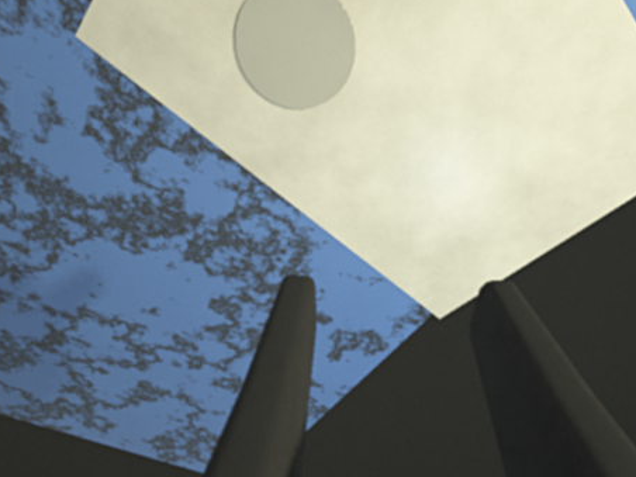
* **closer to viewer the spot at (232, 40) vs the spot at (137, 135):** The spot at (232, 40).
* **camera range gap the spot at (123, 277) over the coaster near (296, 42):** 15.9 centimeters.
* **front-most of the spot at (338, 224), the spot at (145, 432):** The spot at (338, 224).
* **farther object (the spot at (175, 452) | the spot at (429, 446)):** The spot at (429, 446).
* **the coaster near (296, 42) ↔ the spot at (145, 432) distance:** 61.5 centimeters.
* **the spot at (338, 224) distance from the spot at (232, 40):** 17.8 centimeters.
